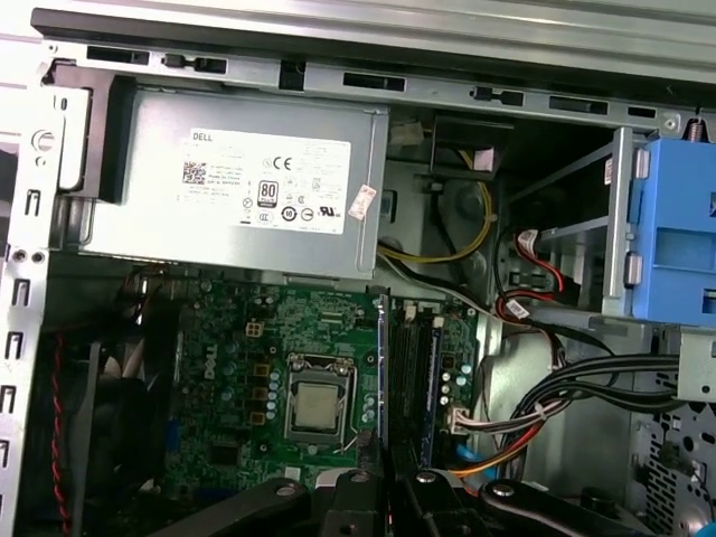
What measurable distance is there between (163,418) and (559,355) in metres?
0.271

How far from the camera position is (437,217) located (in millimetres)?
352

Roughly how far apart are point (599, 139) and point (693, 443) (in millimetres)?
238

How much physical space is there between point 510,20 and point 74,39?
0.615ft

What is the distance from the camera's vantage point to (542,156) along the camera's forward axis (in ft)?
0.883

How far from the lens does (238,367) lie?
337 millimetres

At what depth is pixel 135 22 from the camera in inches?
7.28

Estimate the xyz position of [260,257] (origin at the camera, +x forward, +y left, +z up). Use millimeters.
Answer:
(199, 43, 7)

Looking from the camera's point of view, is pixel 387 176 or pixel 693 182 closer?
pixel 693 182

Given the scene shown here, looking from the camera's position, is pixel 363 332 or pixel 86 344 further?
pixel 363 332

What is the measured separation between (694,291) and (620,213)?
46mm

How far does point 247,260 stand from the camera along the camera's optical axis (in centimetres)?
19.9

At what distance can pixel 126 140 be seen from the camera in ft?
0.652

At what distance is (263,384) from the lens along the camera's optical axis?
1.105ft

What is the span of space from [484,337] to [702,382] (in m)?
0.161

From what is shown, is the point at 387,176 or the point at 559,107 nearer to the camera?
the point at 559,107

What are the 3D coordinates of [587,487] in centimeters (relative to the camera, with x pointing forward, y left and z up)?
(34.3, -18.1, -16.7)

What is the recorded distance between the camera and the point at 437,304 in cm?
34.2

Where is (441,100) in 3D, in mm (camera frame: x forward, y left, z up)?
(194, -37, 77)

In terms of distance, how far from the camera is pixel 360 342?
340mm

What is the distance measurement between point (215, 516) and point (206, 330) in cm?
26.2
